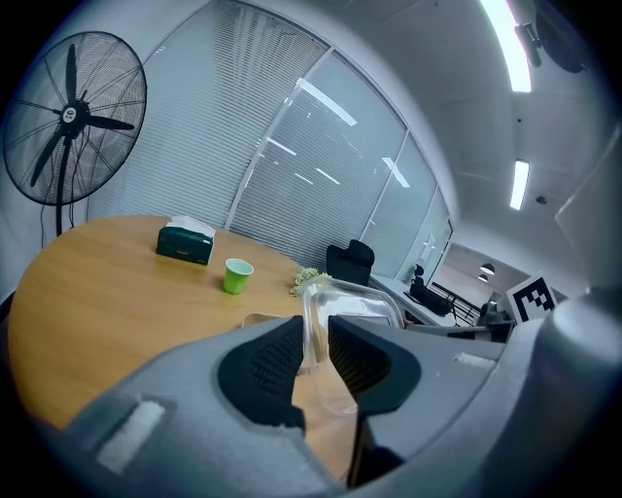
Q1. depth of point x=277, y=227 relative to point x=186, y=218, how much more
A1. Approx. 24.7 in.

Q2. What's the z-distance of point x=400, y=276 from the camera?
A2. Approx. 82.8 in.

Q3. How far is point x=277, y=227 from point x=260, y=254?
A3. Approx. 13.2 in.

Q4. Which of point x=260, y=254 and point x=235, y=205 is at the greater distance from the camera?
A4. Point x=235, y=205.

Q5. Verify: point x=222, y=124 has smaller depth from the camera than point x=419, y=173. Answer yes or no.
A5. Yes.

